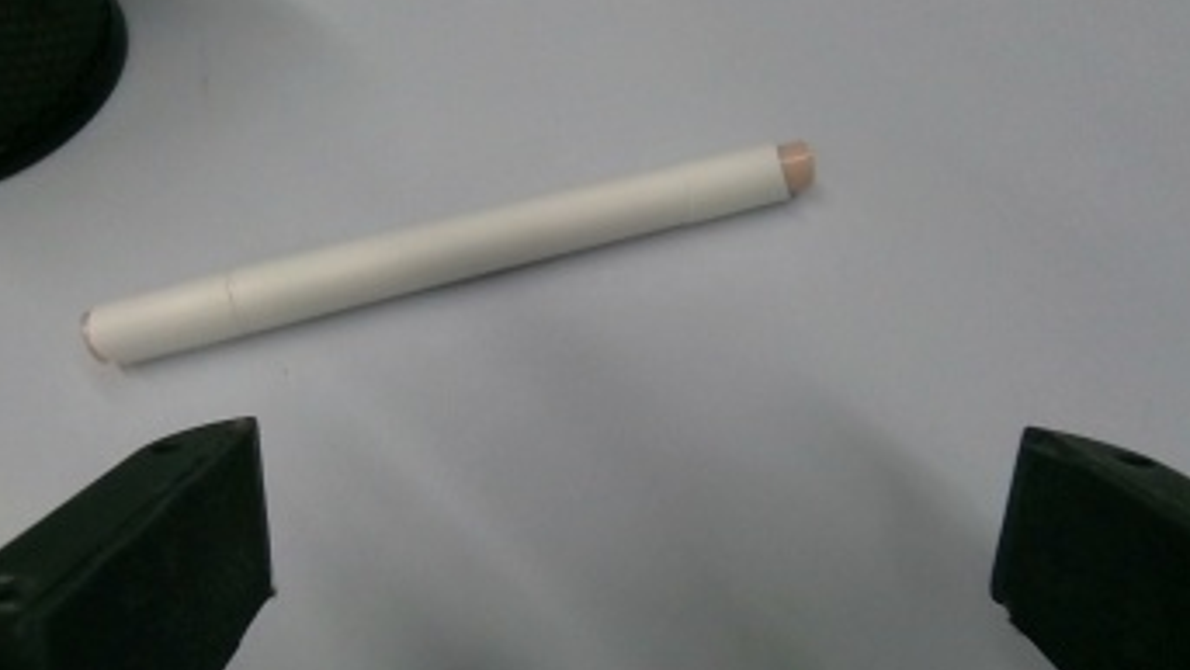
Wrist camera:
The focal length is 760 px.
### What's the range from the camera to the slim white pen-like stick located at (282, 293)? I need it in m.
0.144 m

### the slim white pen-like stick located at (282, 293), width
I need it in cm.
1.1 cm

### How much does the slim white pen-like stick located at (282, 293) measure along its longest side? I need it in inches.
5.8 in

